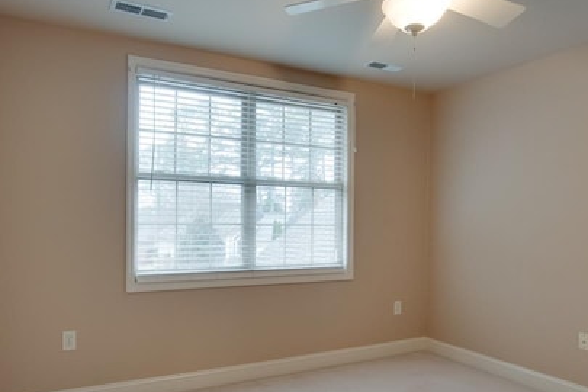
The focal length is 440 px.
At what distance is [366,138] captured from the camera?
13.2ft

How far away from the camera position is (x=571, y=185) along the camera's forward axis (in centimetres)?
323

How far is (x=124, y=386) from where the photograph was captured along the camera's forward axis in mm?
2801

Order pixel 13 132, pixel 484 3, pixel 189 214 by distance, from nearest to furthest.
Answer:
pixel 484 3 < pixel 13 132 < pixel 189 214

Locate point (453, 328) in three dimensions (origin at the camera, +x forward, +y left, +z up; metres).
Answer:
(3.98, -1.43, -1.21)

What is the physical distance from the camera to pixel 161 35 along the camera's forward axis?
3.01 metres

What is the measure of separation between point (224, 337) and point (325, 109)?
2046 millimetres

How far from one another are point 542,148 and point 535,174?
195mm

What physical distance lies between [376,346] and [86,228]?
2.64 metres

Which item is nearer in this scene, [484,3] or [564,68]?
[484,3]

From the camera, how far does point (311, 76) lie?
12.3 feet

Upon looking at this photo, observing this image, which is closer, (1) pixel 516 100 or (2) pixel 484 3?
(2) pixel 484 3

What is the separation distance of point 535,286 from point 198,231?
255cm

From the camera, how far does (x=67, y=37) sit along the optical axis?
9.27 feet

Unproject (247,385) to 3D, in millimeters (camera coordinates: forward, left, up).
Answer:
(3157, 350, -1411)

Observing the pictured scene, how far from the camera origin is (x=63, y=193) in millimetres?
2736

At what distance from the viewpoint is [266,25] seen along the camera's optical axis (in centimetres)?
289

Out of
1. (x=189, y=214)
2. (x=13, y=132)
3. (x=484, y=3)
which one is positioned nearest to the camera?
(x=484, y=3)

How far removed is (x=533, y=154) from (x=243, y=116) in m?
2.21

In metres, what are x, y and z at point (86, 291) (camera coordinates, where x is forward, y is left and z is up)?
(2.76, 1.36, -0.62)

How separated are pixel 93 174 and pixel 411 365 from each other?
9.66 feet

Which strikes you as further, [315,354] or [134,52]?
[315,354]

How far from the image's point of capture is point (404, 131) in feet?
13.9
